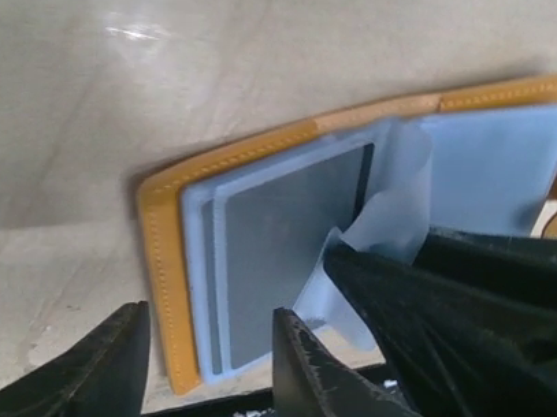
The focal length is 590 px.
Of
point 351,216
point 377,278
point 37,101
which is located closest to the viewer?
point 37,101

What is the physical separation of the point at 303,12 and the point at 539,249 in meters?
0.097

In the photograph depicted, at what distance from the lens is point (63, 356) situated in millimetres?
101

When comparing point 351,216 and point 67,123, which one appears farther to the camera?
point 351,216

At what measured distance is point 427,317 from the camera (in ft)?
0.567

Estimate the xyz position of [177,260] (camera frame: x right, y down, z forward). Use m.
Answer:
(-0.032, 0.016, 0.184)

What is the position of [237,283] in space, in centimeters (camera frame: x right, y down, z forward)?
(-1.4, 2.6, 20.0)

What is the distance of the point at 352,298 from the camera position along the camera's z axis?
0.201m

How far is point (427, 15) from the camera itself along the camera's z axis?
0.175 metres

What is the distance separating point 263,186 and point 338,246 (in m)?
0.039

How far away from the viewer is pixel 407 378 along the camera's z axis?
0.189 meters

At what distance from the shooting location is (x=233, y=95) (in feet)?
0.522

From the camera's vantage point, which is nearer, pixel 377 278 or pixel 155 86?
pixel 155 86

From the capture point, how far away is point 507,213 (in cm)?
24.0

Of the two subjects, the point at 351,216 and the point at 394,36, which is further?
the point at 351,216

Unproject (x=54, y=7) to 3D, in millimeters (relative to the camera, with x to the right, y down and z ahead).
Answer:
(-48, -43, 123)

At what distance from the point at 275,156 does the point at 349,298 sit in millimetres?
58

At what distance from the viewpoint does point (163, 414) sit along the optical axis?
23.9cm

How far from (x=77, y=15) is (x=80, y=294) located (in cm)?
8.6

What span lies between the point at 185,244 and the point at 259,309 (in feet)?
0.158

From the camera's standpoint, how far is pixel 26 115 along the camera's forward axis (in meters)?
0.134

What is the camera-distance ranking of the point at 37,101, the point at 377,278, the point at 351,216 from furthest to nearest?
1. the point at 351,216
2. the point at 377,278
3. the point at 37,101

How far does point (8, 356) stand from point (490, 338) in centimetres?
14.1
